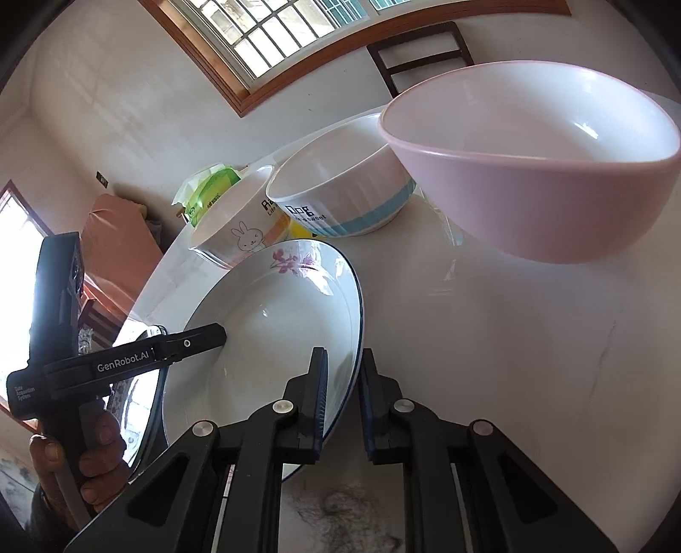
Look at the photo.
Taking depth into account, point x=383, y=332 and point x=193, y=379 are fifteen centimetres apart.
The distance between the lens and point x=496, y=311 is eleven centimetres.
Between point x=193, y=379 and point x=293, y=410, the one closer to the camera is point x=293, y=410.
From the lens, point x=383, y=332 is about thirteen centimetres away.
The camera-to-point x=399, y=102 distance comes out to eleven centimetres.
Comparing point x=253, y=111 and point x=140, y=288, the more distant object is point x=140, y=288.
